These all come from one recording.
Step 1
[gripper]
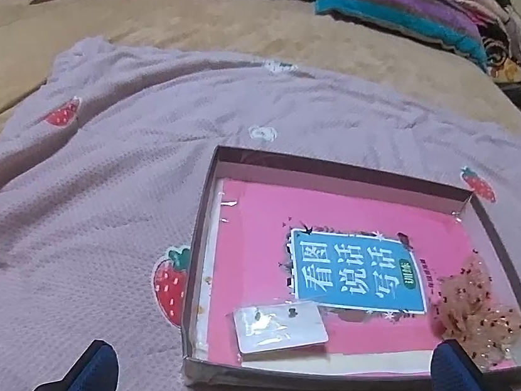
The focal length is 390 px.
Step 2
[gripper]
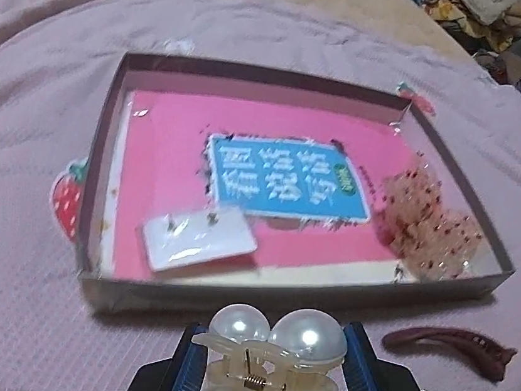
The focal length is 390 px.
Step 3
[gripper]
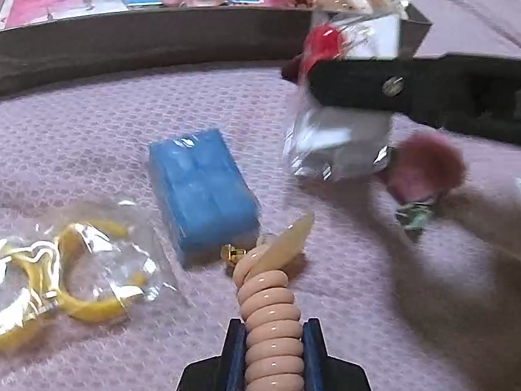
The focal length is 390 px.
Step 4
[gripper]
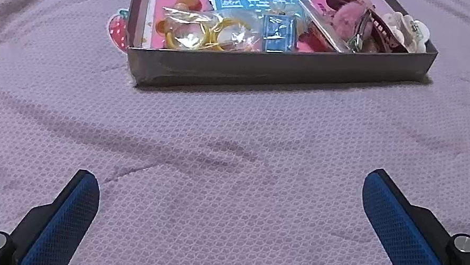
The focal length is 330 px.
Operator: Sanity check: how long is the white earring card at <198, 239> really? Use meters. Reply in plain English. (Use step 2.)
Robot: 0.066m or so.
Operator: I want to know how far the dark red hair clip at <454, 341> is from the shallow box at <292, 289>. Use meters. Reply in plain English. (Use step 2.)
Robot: Roughly 0.125m in a straight line.
